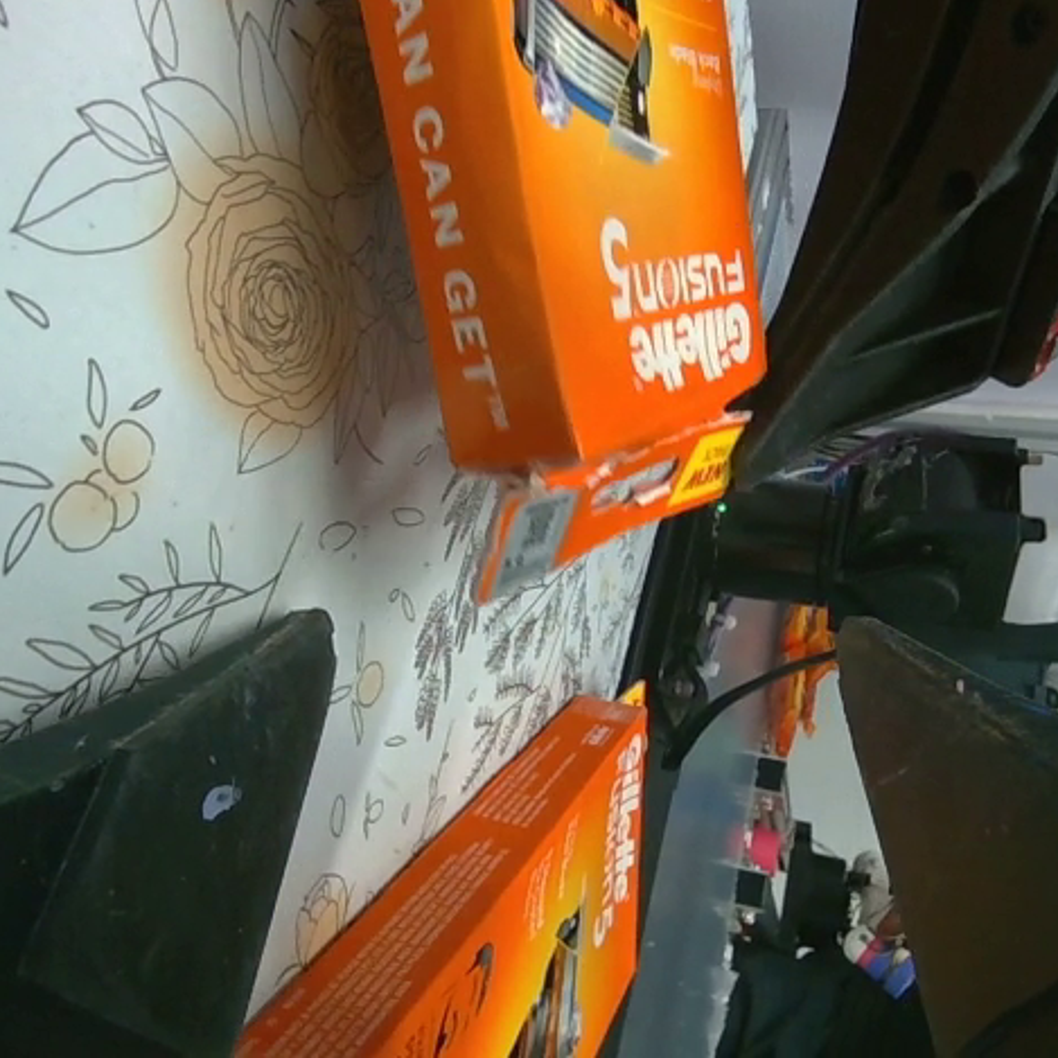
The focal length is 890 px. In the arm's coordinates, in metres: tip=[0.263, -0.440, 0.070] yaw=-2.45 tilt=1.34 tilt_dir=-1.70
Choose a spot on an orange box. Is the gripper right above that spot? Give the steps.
Orange box: at (497, 950)
Where the gripper would land: (340, 608)
Offset right in the picture: about 0.022 m
Offset up in the picture: about -0.080 m
Picture right, in the arm's axes = (cos(yaw), sin(yaw)) = (cos(-2.45), sin(-2.45)) = (-0.770, -0.638)
Picture up, in the arm's axes = (-sin(yaw), cos(yaw)) = (0.638, -0.770)
Move = offset right * picture right + offset up * picture up = 0.022 * (-0.770, -0.638) + (-0.080) * (0.638, -0.770) = (-0.068, 0.048) m
New position = tip + move = (0.263, -0.440) + (-0.068, 0.048) = (0.195, -0.392) m
Length of the move = sqrt((-0.068)^2 + 0.048^2) = 0.083 m
Lined up (within 0.02 m)? 0.083 >= 0.02, so no
